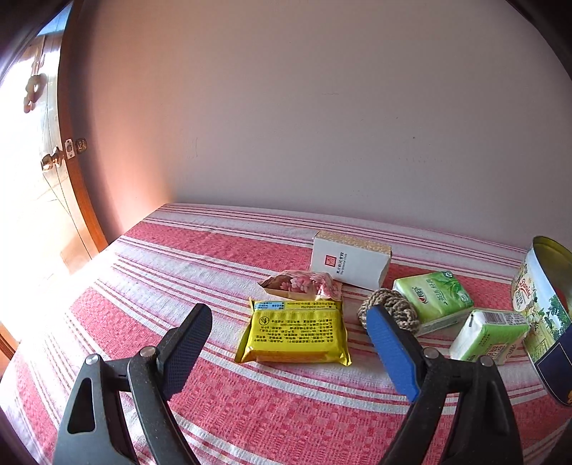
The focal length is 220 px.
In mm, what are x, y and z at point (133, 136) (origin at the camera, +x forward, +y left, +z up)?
(385, 372, 263)

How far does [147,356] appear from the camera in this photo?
6.1cm

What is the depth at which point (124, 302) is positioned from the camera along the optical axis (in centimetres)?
19.6

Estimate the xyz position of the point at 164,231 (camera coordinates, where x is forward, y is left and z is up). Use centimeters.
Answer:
(32.9, 20.8, 2.3)

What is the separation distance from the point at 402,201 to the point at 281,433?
1.080 feet

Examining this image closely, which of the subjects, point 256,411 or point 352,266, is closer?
point 256,411

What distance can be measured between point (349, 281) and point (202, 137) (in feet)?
1.136

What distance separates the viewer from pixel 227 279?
22.9cm

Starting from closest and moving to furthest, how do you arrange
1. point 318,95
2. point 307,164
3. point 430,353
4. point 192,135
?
point 430,353 < point 318,95 < point 307,164 < point 192,135

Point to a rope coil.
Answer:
[391,309]

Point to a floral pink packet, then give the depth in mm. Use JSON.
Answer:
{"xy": [304, 284], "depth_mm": 181}

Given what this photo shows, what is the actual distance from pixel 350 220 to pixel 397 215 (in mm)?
79

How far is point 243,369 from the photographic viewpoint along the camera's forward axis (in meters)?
0.144

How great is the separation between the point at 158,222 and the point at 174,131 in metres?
0.184

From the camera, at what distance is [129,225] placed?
572 mm

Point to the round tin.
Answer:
(546,307)

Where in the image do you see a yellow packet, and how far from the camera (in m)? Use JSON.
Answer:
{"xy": [295, 332], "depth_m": 0.150}

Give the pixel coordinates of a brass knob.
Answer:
(53, 159)

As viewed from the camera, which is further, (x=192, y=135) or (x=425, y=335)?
(x=192, y=135)

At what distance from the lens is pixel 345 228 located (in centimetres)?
31.1

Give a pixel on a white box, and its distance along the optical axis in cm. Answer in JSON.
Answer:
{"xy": [348, 259], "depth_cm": 20.3}

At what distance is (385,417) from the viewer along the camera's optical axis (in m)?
0.103

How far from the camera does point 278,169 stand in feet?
1.119
